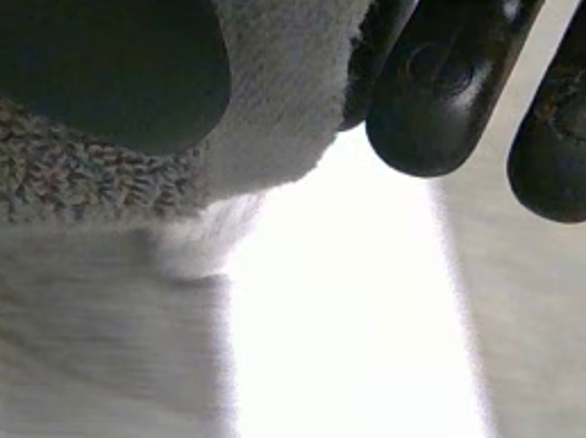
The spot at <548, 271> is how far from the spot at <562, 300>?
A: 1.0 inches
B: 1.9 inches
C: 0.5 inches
A
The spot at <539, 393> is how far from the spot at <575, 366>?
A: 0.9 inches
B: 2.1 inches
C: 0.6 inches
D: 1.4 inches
B
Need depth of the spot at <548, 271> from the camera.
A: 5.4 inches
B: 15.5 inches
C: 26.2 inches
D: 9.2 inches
C
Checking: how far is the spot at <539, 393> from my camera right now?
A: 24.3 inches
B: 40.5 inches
A
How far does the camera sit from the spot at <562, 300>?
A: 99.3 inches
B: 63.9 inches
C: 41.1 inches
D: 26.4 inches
D
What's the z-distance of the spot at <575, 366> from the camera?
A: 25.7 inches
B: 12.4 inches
A
